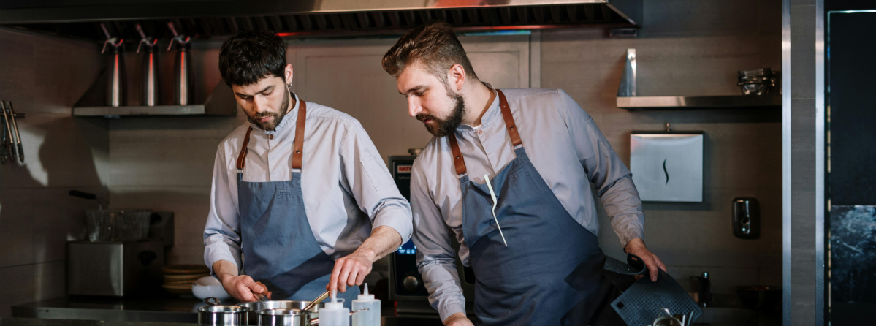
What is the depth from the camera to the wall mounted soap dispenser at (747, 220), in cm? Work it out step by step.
Edges: (745, 197), (745, 239)
True size parallel to the image plane ≈ 18.9 cm
Apparent size = 239 - 197 = 42 px
Focal length ≈ 680 px
Depth = focal length × true size / apparent size = 680 × 18.9 / 42 = 306.0 cm
